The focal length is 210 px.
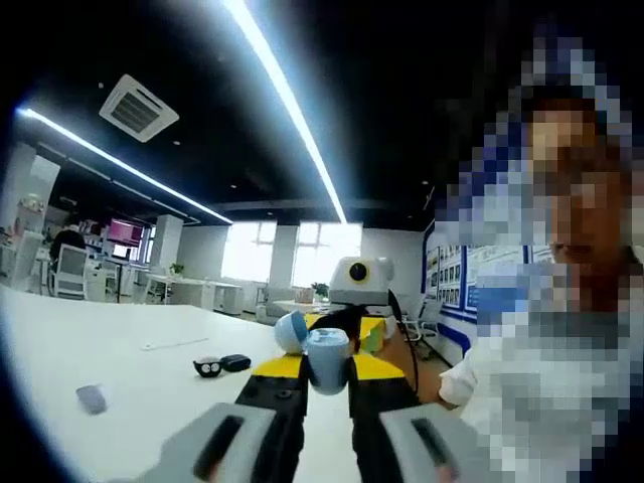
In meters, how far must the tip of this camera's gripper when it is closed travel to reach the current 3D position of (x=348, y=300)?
0.140

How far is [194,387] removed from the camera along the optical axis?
0.308 metres

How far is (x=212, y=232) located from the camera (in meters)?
5.716

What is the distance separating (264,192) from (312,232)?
171.3cm

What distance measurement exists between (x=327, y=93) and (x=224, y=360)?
218.2 cm

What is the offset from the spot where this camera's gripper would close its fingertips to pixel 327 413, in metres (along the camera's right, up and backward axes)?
(0.004, -0.248, -0.198)

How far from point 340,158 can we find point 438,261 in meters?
2.434

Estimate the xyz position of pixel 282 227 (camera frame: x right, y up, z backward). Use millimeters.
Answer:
(-1159, 719, -5406)

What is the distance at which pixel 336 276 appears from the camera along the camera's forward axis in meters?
0.272

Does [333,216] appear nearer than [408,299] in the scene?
No

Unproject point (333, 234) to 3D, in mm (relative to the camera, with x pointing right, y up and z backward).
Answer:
(162, 500, -5136)

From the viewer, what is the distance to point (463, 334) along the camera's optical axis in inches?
80.20

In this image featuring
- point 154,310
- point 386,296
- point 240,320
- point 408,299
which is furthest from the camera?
point 408,299

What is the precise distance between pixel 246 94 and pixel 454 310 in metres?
3.598

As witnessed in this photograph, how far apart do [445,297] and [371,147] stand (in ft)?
8.035

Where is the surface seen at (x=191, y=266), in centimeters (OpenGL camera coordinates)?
(-411.8, -32.0, -552.6)

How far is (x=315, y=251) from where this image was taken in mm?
5125

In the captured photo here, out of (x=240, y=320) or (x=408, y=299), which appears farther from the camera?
(x=408, y=299)

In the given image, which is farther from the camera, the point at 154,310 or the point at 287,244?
the point at 287,244

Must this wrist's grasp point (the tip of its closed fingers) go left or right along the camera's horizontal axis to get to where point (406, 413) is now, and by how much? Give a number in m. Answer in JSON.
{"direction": "right", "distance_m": 0.029}

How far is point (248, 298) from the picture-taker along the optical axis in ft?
16.440

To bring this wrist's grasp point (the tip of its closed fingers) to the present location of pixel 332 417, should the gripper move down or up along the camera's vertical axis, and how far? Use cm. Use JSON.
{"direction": "down", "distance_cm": 24.7}

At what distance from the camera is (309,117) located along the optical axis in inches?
77.36

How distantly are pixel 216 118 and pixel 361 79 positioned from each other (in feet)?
5.373

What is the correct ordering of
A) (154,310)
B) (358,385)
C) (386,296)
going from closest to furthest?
(358,385), (386,296), (154,310)

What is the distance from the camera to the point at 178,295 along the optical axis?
364.0 centimetres

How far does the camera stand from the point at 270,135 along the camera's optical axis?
228.8 centimetres
